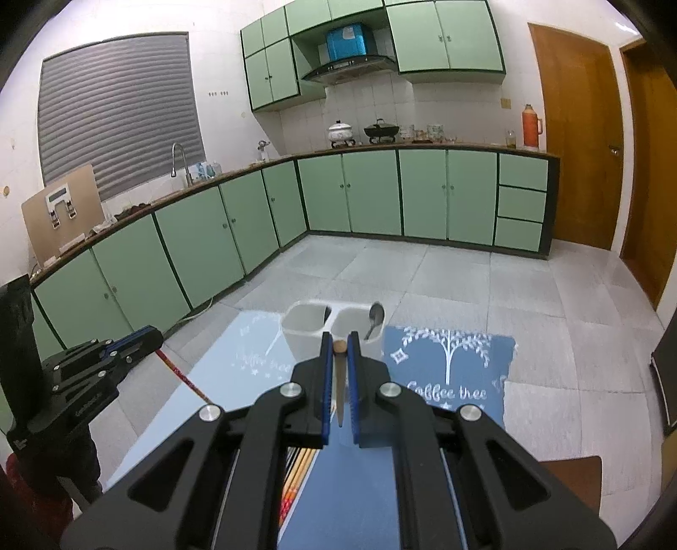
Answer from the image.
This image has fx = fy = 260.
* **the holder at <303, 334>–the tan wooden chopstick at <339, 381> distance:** 24.2 centimetres
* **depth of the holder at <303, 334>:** 35.7 centimetres
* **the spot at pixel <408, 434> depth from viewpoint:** 5.6 centimetres
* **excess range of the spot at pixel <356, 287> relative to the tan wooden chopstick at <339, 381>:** 148.3 centimetres
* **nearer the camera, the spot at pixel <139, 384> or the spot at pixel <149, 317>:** the spot at pixel <139, 384>
